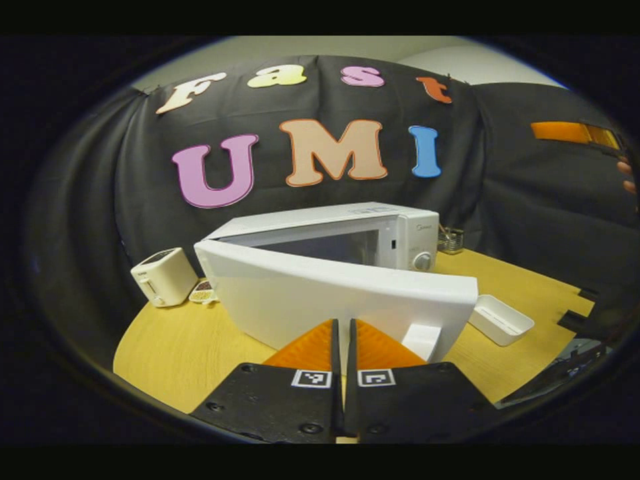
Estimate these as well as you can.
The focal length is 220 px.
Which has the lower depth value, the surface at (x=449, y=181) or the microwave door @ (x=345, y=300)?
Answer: the microwave door @ (x=345, y=300)
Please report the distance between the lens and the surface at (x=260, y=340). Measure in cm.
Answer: roughly 31.0 centimetres
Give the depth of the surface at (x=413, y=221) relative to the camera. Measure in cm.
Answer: roughly 35.2 centimetres
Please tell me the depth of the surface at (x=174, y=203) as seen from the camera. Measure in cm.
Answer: roughly 58.6 centimetres
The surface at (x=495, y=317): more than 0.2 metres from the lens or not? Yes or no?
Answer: yes
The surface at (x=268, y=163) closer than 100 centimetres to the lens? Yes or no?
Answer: yes
